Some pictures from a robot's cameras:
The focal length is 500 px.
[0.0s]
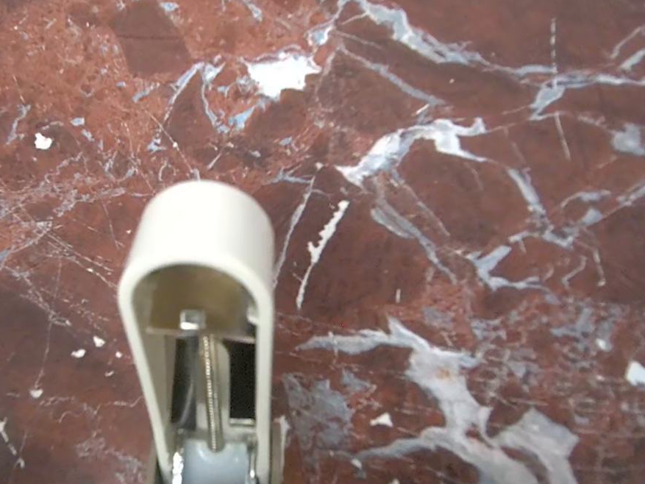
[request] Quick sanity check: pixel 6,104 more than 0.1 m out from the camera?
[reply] Yes.
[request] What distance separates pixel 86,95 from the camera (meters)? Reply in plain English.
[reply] From the viewpoint of this photo, pixel 86,95 is 0.150 m away.
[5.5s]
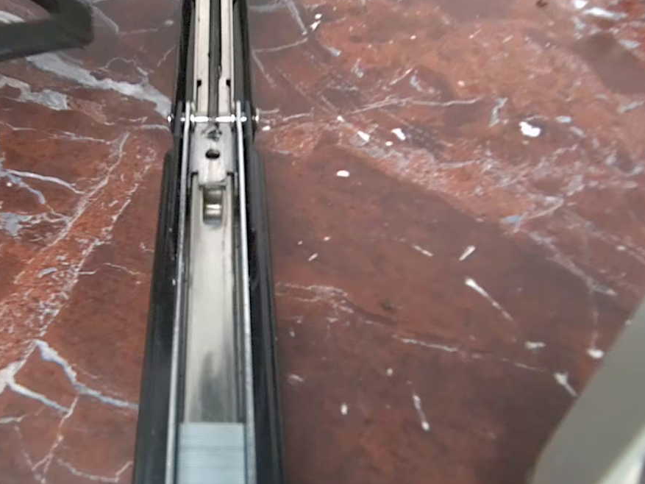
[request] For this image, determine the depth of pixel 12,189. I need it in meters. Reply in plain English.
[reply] The estimated depth of pixel 12,189 from the camera is 0.146 m.
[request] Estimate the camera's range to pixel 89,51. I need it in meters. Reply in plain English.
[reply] Relative to the camera, pixel 89,51 sits at a depth of 0.183 m.
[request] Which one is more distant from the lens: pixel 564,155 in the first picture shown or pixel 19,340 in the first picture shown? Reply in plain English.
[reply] From the camera's viewpoint, the farther of pixel 564,155 in the first picture shown and pixel 19,340 in the first picture shown is pixel 564,155 in the first picture shown.
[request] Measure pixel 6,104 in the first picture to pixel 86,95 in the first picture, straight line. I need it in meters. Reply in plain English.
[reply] Pixel 6,104 in the first picture and pixel 86,95 in the first picture sit about 0.028 m from each other.
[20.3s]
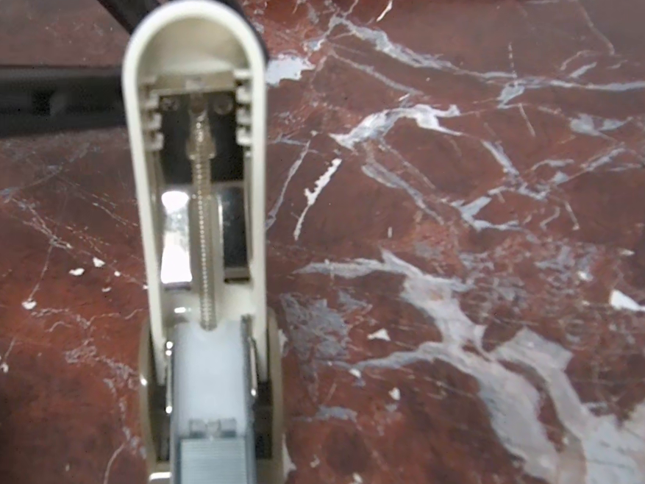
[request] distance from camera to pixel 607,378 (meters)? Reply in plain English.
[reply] Looking through the camera, pixel 607,378 is about 0.131 m away.
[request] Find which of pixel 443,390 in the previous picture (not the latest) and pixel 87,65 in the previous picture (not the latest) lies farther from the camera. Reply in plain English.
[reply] Of pixel 443,390 in the previous picture (not the latest) and pixel 87,65 in the previous picture (not the latest), the more distant from the viewpoint is pixel 87,65 in the previous picture (not the latest).
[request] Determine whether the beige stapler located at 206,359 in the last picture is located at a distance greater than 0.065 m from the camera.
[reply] Yes.
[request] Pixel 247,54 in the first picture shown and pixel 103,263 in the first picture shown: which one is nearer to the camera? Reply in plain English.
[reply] The nearer to the camera, of pixel 247,54 in the first picture shown and pixel 103,263 in the first picture shown, is pixel 103,263 in the first picture shown.
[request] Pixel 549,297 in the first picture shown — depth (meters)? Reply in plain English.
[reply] The depth of pixel 549,297 in the first picture shown is 0.143 m.
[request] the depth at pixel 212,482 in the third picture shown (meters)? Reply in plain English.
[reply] Along the camera's viewing axis, pixel 212,482 in the third picture shown is 0.085 m out.
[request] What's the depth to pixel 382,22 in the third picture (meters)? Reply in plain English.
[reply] Looking through the camera, pixel 382,22 in the third picture is about 0.201 m away.
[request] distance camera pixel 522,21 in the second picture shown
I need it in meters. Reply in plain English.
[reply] The picture puts pixel 522,21 in the second picture shown at a depth of 0.218 m.
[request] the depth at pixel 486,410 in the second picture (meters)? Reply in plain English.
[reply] Relative to the camera, pixel 486,410 in the second picture sits at a depth of 0.134 m.
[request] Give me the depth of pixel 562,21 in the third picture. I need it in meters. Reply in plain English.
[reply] Seen from the camera, pixel 562,21 in the third picture lies at a depth of 0.211 m.
